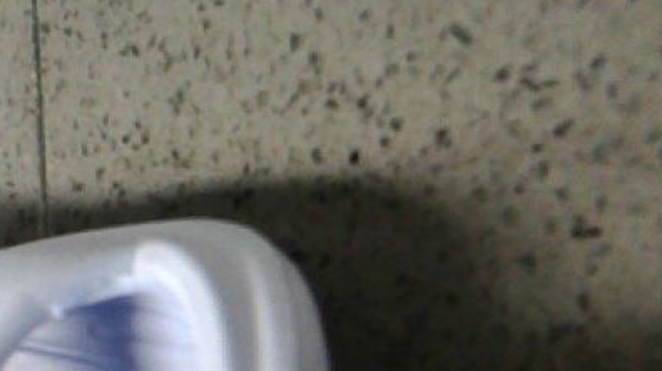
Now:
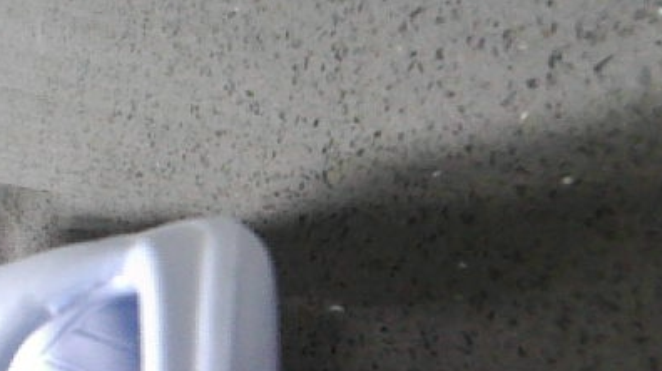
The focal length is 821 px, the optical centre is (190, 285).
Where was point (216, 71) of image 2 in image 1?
out of view
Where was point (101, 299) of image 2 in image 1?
moved
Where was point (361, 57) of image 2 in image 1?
out of view
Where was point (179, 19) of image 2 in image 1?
out of view
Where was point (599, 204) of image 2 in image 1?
out of view
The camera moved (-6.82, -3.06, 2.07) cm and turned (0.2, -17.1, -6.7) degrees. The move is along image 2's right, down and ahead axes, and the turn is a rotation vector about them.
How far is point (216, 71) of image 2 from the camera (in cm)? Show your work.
Match in image 1: out of view, so can't triangulate
Depth by eye ≈ 29.3 cm
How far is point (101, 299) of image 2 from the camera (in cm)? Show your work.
Match in image 1: it moved, so can't triangulate
Depth by eye ≈ 12.1 cm
